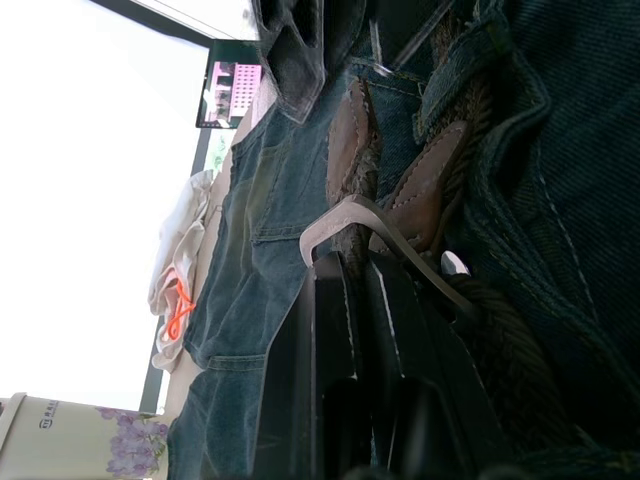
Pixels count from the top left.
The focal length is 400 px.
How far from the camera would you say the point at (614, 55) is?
8.5 centimetres
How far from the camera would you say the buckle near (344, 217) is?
9.5 centimetres
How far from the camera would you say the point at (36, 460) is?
37.4 centimetres
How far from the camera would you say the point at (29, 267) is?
75.4 centimetres
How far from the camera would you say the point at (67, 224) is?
82.0 centimetres
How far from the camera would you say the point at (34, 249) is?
77.4 centimetres
